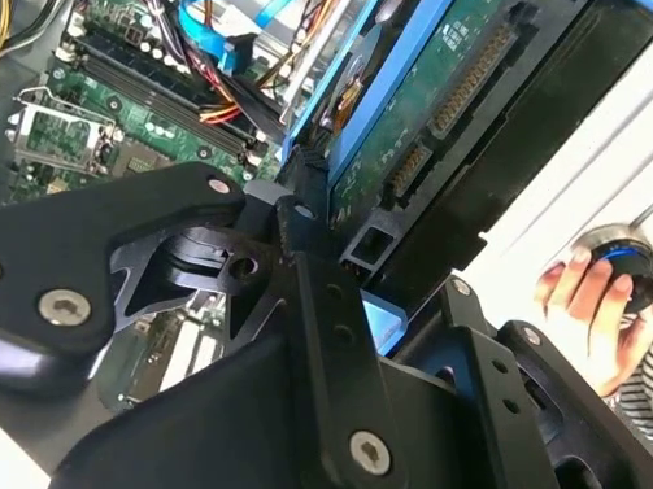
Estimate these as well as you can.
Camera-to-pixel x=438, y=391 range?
It's about 89 mm away.

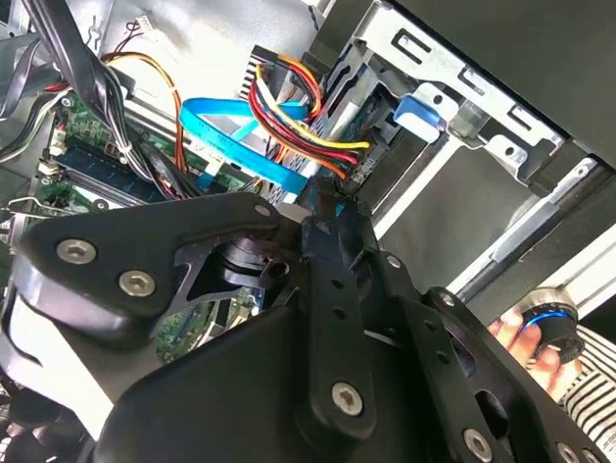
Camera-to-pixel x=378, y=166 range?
It's about 153 mm away.

